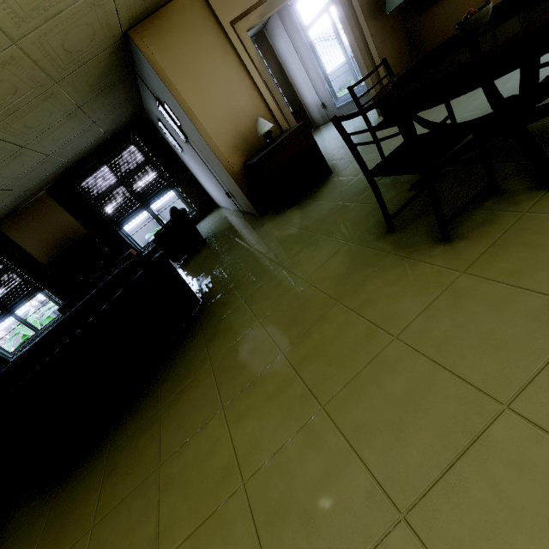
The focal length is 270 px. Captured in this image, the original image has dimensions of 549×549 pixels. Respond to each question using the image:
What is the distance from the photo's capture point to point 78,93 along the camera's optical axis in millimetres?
3799

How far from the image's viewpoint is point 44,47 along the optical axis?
8.70 ft

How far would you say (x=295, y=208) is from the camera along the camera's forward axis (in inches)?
149

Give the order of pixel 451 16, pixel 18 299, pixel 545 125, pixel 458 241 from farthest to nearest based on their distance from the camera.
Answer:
pixel 18 299
pixel 451 16
pixel 545 125
pixel 458 241

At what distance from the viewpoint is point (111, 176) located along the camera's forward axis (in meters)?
6.91

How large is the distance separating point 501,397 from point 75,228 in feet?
27.6

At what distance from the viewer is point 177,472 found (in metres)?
1.55

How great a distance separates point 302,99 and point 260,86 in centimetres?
482

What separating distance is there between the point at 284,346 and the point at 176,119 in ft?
14.1

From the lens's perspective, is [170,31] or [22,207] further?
[22,207]

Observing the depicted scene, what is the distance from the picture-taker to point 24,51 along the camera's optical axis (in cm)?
254

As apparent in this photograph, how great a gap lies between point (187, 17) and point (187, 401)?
4449 mm

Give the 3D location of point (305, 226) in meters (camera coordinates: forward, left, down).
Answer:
(3.13, -0.36, -0.55)

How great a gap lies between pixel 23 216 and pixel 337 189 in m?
7.34

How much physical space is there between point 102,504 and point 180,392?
75cm

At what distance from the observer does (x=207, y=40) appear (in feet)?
11.8

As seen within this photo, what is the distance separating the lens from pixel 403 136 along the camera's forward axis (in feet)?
4.53

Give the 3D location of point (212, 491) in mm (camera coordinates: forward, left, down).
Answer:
(1335, 302, 1058)

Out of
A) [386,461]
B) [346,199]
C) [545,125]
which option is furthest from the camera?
[346,199]

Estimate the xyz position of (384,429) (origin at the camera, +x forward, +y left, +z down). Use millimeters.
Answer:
(1099, -441, 620)

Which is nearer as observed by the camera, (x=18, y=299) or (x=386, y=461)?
(x=386, y=461)

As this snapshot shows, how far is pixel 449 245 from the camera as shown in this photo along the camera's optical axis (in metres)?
1.63

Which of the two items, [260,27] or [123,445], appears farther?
[260,27]
